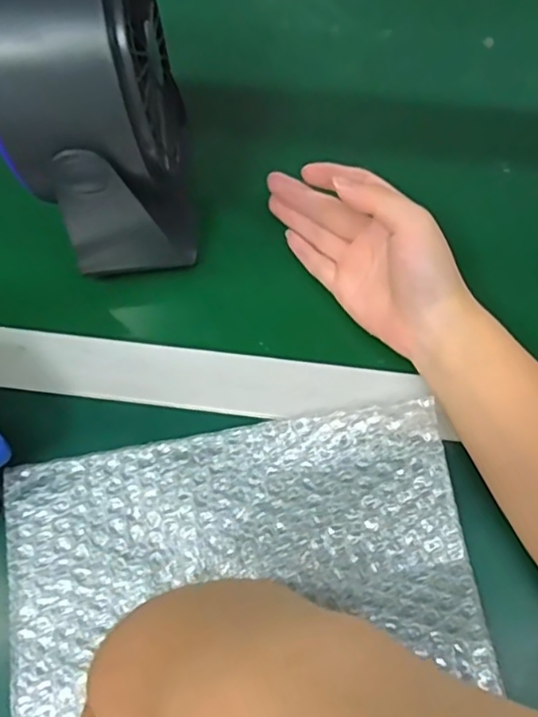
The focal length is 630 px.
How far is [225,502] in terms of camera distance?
361 millimetres

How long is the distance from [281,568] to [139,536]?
8.3 centimetres

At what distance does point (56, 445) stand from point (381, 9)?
42.4 cm

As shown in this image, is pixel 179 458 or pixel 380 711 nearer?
pixel 380 711

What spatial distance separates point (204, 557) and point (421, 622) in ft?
0.407

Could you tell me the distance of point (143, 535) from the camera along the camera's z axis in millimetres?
361

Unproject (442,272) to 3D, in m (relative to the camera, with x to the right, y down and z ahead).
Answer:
(0.096, -0.047, 0.349)

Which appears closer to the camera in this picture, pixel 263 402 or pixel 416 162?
pixel 263 402

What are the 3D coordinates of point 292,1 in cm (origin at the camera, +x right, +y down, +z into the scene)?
(2.1, -28.7, 54.0)

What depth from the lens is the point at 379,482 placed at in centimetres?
35.7

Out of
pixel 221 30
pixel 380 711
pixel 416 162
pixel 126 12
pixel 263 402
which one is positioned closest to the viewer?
pixel 380 711

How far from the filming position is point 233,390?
1.311 ft

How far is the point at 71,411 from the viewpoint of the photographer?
402mm

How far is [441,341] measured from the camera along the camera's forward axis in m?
0.351

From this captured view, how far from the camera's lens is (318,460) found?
0.364 m

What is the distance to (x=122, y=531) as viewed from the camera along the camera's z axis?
36.4 centimetres

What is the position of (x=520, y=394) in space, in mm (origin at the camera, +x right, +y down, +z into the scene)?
(136, 20, 331)

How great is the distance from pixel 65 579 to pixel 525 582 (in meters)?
0.258

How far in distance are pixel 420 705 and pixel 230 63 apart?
1.656ft

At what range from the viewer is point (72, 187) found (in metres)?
0.356

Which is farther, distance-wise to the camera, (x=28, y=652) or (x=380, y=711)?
(x=28, y=652)

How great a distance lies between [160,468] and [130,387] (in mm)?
61

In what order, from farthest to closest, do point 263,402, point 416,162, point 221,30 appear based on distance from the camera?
1. point 221,30
2. point 416,162
3. point 263,402
